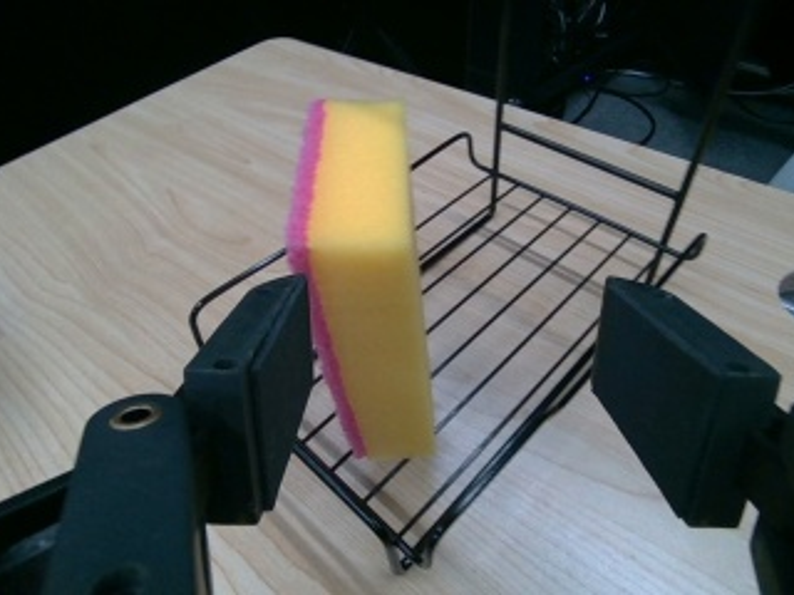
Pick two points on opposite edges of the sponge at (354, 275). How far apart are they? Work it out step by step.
Actual size ≈ 12.0 cm
Edge pixels: (337, 103), (373, 456)
Apparent size = √((373 − 337)² + (456 − 103)²) = 355 px
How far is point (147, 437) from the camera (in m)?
0.061
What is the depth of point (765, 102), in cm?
162.2
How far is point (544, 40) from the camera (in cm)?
152.0
